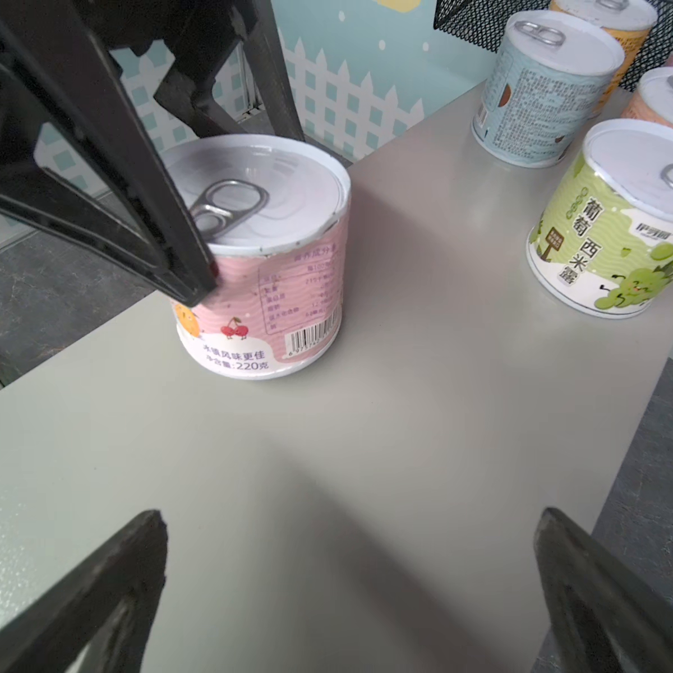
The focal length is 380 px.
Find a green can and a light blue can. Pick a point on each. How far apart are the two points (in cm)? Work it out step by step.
Green can: pixel (649, 199), depth ≈ 16.4 cm
Light blue can: pixel (559, 57), depth ≈ 22.9 cm
Gap in the image plane ≈ 10.1 cm
Depth gap = 22.9 - 16.4 = 6.5 cm
Straight-line distance = √(gap in the image plane² + depth gap²) = √(10.1² + 6.5²) = 12.0 cm
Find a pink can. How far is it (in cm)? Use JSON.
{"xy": [264, 190], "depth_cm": 13.2}
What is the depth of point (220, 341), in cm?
14.2
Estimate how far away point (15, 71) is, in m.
0.08
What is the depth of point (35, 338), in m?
0.55
